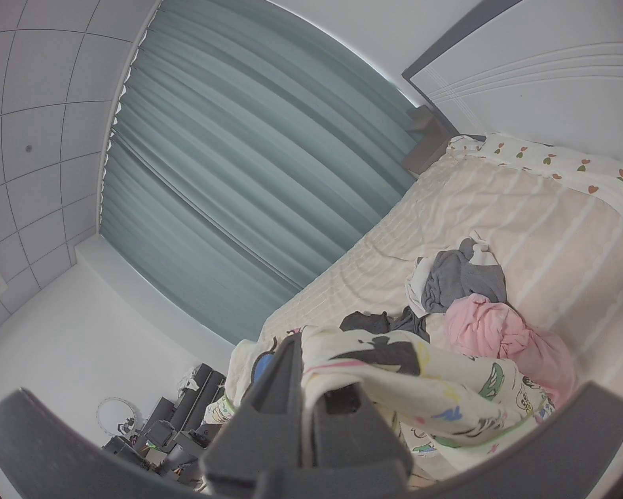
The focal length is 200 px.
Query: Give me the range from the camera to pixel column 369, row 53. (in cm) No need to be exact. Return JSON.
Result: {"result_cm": 82}
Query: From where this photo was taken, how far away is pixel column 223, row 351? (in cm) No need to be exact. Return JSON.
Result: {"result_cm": 258}
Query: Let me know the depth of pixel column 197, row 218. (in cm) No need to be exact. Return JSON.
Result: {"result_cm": 170}
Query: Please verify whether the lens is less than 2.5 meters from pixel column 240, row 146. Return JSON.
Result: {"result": true}
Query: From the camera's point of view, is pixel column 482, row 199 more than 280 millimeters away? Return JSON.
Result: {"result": true}
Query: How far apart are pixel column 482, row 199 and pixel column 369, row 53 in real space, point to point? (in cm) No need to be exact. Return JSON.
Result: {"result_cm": 102}
